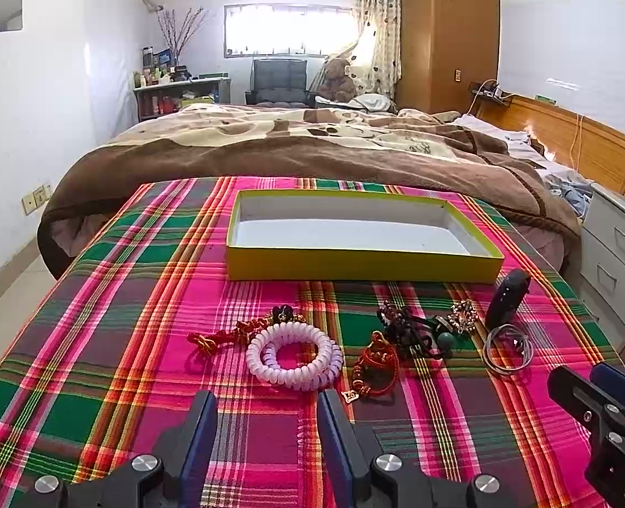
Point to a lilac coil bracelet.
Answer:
(294,353)

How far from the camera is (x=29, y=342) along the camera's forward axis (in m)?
0.194

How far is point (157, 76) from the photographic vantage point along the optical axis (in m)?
2.358

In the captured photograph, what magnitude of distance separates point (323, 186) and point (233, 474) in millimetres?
443

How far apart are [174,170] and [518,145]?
1619 millimetres

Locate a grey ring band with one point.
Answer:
(508, 350)

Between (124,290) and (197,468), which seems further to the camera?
(124,290)

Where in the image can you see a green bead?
[445,340]

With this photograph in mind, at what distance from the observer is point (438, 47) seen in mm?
1937

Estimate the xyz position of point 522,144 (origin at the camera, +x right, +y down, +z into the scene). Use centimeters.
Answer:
(112.7, -63.0, 148.1)

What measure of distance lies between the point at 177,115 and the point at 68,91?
94.0 cm

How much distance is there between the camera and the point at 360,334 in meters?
0.247

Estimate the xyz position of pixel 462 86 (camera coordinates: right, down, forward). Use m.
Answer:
(1.109, -1.248, 2.058)

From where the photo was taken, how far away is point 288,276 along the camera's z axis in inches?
11.61

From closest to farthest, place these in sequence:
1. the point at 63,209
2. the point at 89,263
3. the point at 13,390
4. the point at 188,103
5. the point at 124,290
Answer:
the point at 13,390, the point at 124,290, the point at 89,263, the point at 63,209, the point at 188,103

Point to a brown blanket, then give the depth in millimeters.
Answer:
(301, 148), 958 millimeters

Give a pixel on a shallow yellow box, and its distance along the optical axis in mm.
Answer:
(361,267), 298 mm

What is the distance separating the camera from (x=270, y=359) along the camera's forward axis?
0.209 metres

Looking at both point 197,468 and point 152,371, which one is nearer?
point 197,468

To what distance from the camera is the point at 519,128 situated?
171.1 cm

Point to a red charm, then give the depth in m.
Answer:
(375, 369), 0.216 m

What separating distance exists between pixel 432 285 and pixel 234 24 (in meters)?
3.137

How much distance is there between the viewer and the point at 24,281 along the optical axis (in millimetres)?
1111
